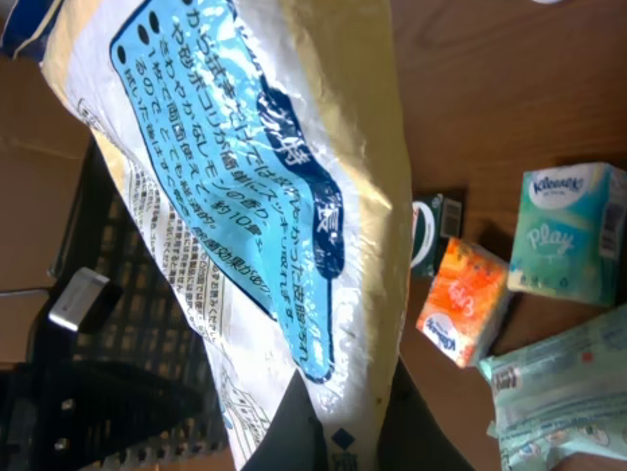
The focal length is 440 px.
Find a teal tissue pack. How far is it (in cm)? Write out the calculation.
Location: (575, 199)
Edge pixels: (560, 297), (580, 164)
Size in pixels = √((580 − 560)² + (297 − 164)²) = 134 px
Actual size ≈ 7.3 cm
Depth = focal length × actual size ÷ size in pixels = 440 × 7.3 ÷ 134 = 24.0 cm
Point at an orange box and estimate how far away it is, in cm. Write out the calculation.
Location: (462, 316)
Edge pixels: (446, 355), (487, 252)
Size in pixels = √((487 − 446)² + (355 − 252)²) = 111 px
Actual size ≈ 7.2 cm
Depth = focal length × actual size ÷ size in pixels = 440 × 7.2 ÷ 111 = 28.5 cm
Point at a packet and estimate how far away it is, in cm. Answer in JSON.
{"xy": [604, 392], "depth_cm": 19.1}
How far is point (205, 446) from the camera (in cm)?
56.3
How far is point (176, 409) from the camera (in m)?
0.334
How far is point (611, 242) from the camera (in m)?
0.226
